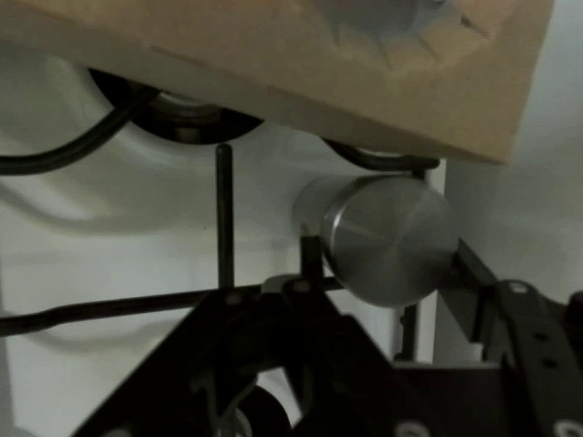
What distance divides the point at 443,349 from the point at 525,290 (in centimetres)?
21.5

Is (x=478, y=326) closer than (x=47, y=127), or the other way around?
(x=478, y=326)

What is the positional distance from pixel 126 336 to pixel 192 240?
5.7 cm

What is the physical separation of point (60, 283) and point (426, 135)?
0.18 meters

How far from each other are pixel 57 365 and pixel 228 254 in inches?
4.19

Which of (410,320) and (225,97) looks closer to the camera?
(225,97)

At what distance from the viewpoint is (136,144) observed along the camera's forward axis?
0.21 metres

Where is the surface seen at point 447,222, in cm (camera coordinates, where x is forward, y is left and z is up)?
(15.0, -5.3, -0.1)

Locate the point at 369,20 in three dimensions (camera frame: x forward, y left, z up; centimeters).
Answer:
(11.1, -1.9, 4.9)

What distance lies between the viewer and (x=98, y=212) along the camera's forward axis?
8.32 inches

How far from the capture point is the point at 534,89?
0.782ft

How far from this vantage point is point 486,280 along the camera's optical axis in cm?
13.2

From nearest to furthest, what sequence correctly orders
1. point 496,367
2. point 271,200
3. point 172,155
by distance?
point 496,367, point 172,155, point 271,200

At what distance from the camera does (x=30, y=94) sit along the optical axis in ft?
0.62

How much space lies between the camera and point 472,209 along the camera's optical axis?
0.931 ft

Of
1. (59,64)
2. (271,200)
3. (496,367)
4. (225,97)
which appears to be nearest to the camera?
(496,367)

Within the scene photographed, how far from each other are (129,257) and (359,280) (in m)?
0.12

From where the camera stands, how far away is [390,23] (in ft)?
0.37

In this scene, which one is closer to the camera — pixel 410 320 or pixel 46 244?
pixel 46 244

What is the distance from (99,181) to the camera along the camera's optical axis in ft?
0.69

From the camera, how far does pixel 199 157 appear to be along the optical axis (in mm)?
224

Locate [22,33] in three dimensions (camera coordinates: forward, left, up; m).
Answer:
(0.114, 0.068, 0.047)

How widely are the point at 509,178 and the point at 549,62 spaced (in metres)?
0.07
